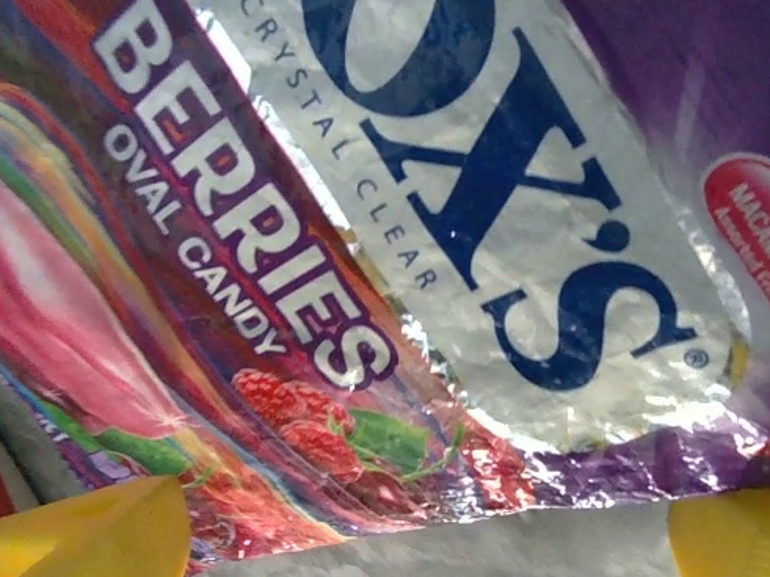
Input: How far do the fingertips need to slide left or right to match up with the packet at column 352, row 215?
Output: 0.9 centimetres to the left.
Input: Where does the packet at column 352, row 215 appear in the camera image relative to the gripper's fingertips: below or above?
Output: Above.
